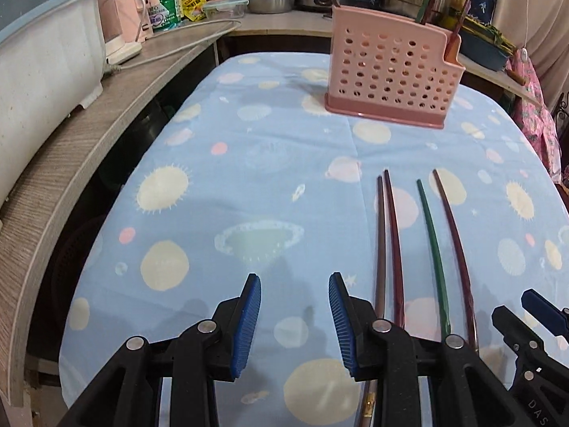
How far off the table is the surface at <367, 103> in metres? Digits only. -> 0.021
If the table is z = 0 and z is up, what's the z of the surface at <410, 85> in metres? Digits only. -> 0.059
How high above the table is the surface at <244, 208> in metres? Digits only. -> 0.000
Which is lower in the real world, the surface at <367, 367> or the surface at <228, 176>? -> surface at <228, 176>
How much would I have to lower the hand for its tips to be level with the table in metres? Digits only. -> 0.054
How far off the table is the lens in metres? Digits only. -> 0.182
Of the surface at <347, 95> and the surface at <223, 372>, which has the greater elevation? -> surface at <223, 372>
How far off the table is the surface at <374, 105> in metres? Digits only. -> 0.019
